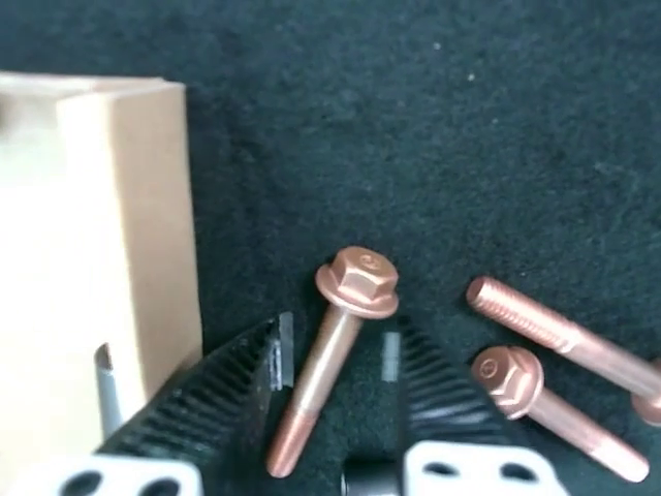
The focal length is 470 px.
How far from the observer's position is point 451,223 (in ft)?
0.400

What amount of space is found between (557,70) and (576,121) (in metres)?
0.013

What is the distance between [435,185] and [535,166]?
0.081 feet

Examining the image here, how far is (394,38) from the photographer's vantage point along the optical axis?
0.105 m

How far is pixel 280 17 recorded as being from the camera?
0.103 m

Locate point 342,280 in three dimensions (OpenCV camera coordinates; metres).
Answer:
(0.005, 0.010, 0.115)

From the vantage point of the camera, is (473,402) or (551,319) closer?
(473,402)

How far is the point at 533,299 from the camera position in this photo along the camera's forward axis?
5.12 inches

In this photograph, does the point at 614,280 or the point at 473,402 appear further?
the point at 614,280

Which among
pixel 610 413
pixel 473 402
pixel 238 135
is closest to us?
pixel 473 402

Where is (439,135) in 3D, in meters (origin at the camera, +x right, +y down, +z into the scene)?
(0.029, -0.025, 0.113)

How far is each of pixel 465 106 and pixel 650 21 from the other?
4.3cm

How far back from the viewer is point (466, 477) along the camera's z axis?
7.0 centimetres

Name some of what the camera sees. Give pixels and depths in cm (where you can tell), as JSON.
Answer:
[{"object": "cardboard box", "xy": [114, 237]}, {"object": "copper bolt", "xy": [357, 282], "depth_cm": 11.5}]

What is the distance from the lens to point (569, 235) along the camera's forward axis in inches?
4.85

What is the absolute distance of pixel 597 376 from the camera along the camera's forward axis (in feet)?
0.454

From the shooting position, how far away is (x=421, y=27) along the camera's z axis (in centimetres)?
10.4

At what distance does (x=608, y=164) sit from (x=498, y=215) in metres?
0.028
